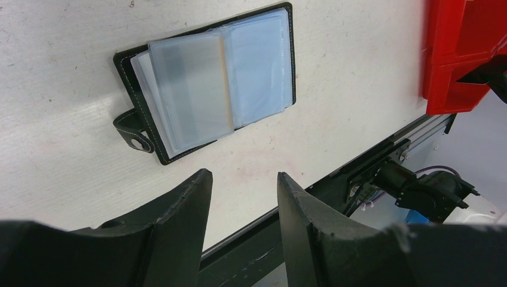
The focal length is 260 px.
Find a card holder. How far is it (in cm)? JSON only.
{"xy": [206, 118], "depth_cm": 23.2}
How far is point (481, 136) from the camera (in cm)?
61.9
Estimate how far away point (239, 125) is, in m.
0.259
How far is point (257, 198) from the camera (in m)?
0.351
